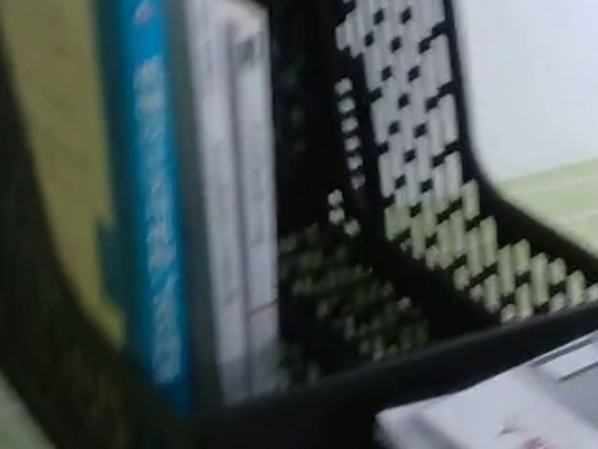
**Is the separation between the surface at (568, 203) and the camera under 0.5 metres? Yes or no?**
no

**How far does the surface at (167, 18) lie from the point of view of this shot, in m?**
Approximately 0.400 metres.

